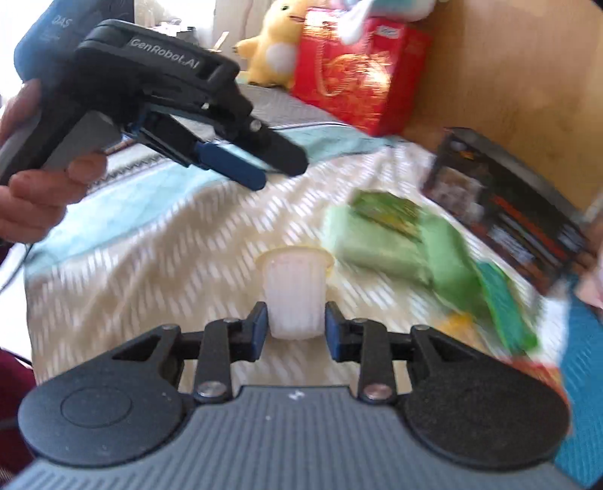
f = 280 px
What depth would a depth sensor at the camera report for the point at (426, 283)? (in millimetres)
Answer:
Around 177 mm.
Let me know the depth of the point at (471, 264). (in millimetres)
Answer:
Its depth is about 165 mm.
Please give distance of the point at (452, 104) from the point at (277, 370). (in millimetres)
Answer:
I get 466 mm.
How far is the point at (426, 283) from the point at (517, 139)? (in millimetres)
Answer:
Best guess: 340 mm.
Length of the straight line joining the point at (471, 264) and the point at (384, 293)? (in millimetres)
Answer:
Somewhere around 65 mm.
What is the distance between the camera and the point at (277, 370)? (in millimetres)
Answer:
Looks like 140 mm.
